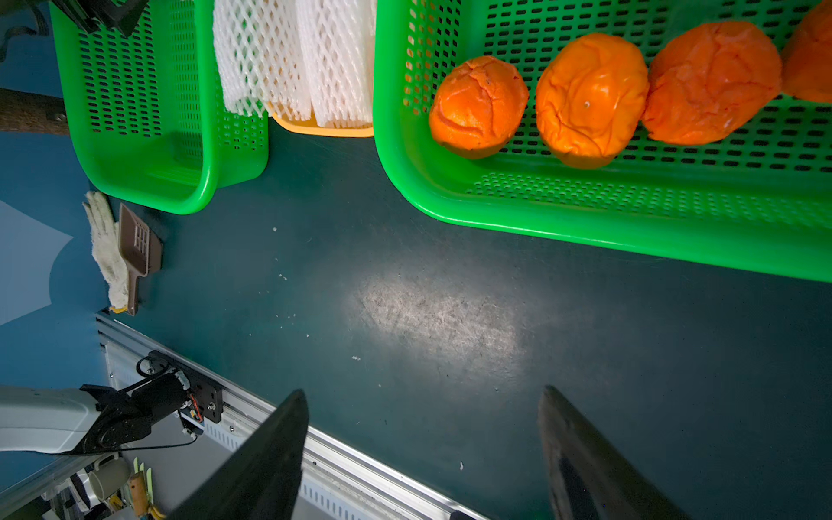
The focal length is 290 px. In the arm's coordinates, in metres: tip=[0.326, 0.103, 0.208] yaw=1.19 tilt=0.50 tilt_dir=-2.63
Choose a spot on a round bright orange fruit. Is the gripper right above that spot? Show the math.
Round bright orange fruit: pixel (590, 92)
Where the gripper would land: (501, 270)
Error right in the image ~ 0.056 m
Error up in the image ~ 0.124 m
Image right, in the arm's axes = (cos(yaw), sin(yaw)) = (cos(1.19), sin(1.19)) = (0.372, 0.928)
Image up, in the arm's axes = (-sin(yaw), cos(yaw)) = (-0.928, 0.372)
Move = error right * image right + error up * image up = 0.056 * (0.372, 0.928) + 0.124 * (-0.928, 0.372) = (-0.094, 0.098) m
Target = tip + move = (0.326, 0.103) + (-0.094, 0.098) = (0.232, 0.201) m
Distance to move = sqrt((-0.094)**2 + 0.098**2) = 0.136 m
Lined up (within 0.02 m)? 0.136 >= 0.02, so no
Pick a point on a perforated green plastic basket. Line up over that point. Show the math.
Perforated green plastic basket: pixel (729, 203)
Where the gripper would land: (501, 270)
Error right in the image ~ 0.139 m
Error up in the image ~ 0.061 m
Image right, in the arm's axes = (cos(yaw), sin(yaw)) = (cos(1.19), sin(1.19)) = (0.372, 0.928)
Image up, in the arm's axes = (-sin(yaw), cos(yaw)) = (-0.928, 0.372)
Move = error right * image right + error up * image up = 0.139 * (0.372, 0.928) + 0.061 * (-0.928, 0.372) = (-0.005, 0.152) m
Target = tip + move = (0.326, 0.103) + (-0.005, 0.152) = (0.321, 0.255) m
Distance to move = sqrt((-0.005)**2 + 0.152**2) = 0.152 m
Lined up to begin with (within 0.02 m)? 0.152 >= 0.02, so no
